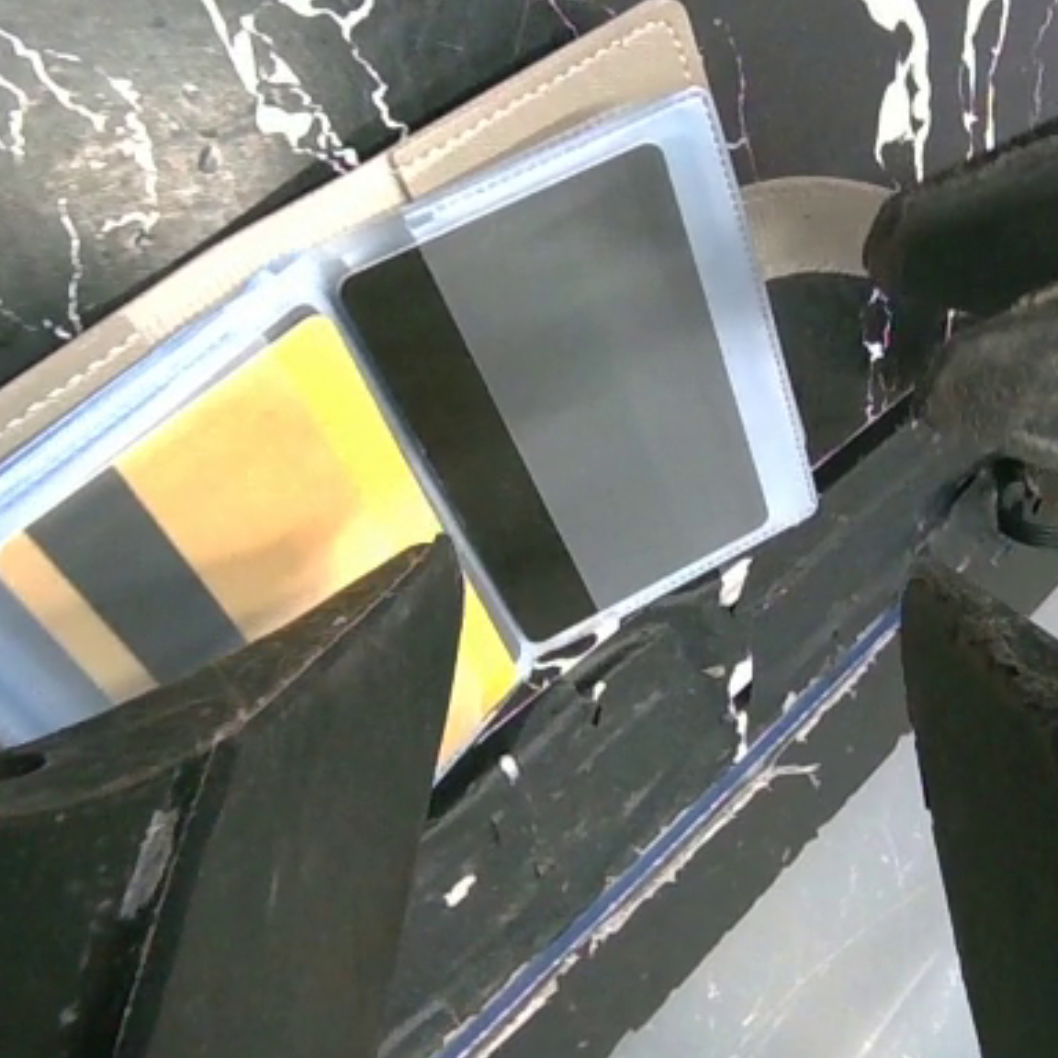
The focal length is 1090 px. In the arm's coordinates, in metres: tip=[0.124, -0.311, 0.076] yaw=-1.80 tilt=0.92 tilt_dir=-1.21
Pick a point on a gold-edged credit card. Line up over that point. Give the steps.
Gold-edged credit card: pixel (271, 491)
Going straight down, the gripper lands at: (463, 478)
Offset right in the image ~ -0.033 m
Offset up in the image ~ 0.010 m
Image right, in the arm's axes = (cos(yaw), sin(yaw)) = (cos(-1.80), sin(-1.80)) = (-0.227, -0.974)
Image up, in the arm's axes = (-sin(yaw), cos(yaw)) = (0.974, -0.227)
Move = offset right * image right + offset up * image up = -0.033 * (-0.227, -0.974) + 0.010 * (0.974, -0.227) = (0.017, 0.030) m
Target = tip + move = (0.124, -0.311) + (0.017, 0.030) = (0.141, -0.281) m
Length of the move = sqrt(0.017**2 + 0.030**2) = 0.034 m
Lined up to begin with (within 0.02 m)? 0.034 >= 0.02, so no
